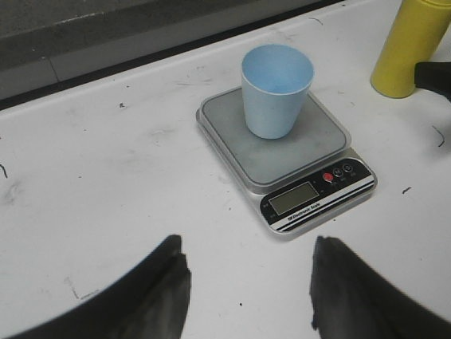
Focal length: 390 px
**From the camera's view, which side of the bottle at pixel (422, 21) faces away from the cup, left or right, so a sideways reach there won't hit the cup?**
right

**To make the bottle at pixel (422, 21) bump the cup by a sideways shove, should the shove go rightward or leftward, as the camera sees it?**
leftward

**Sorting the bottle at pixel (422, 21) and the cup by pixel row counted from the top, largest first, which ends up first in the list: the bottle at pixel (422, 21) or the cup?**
the cup

